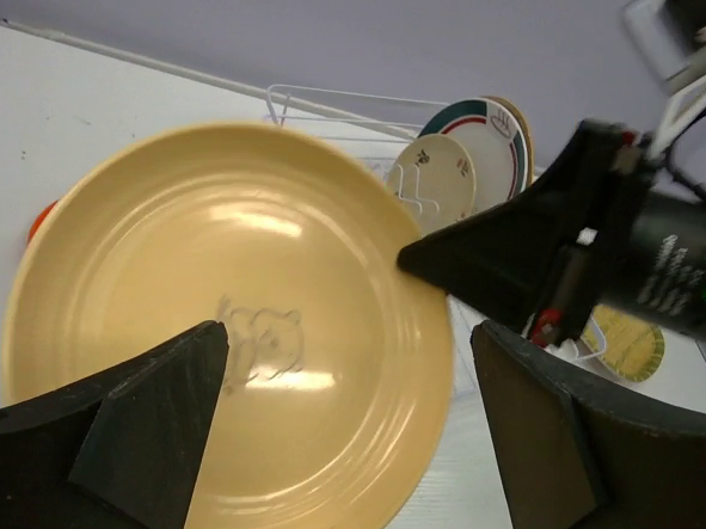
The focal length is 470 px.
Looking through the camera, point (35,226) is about 44.8 centimetres away.
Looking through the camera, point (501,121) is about 55.3 centimetres away.
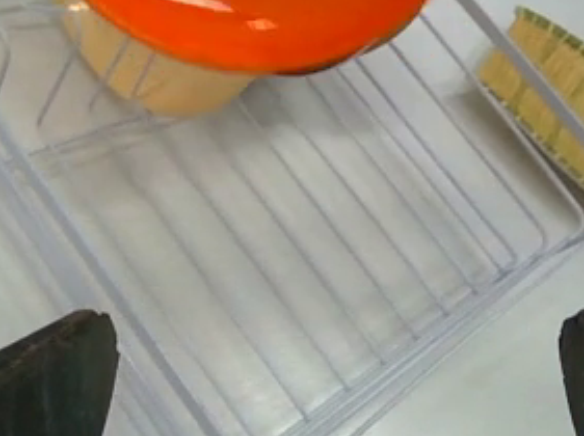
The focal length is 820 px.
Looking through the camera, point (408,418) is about 45.5 centimetres away.
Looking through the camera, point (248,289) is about 45.9 centimetres away.
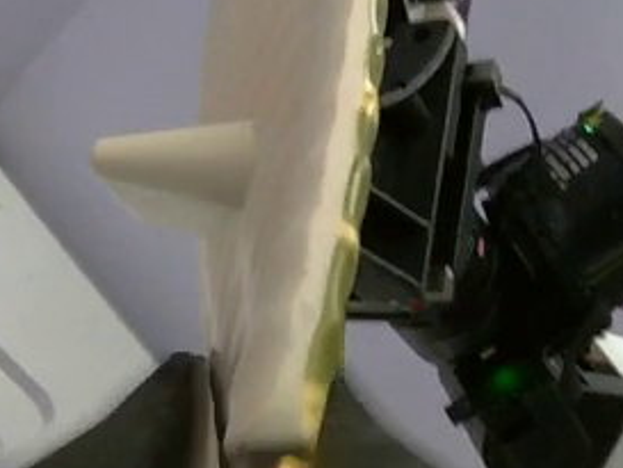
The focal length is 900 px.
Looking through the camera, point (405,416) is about 88.2 centimetres away.
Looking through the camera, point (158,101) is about 98.1 centimetres away.
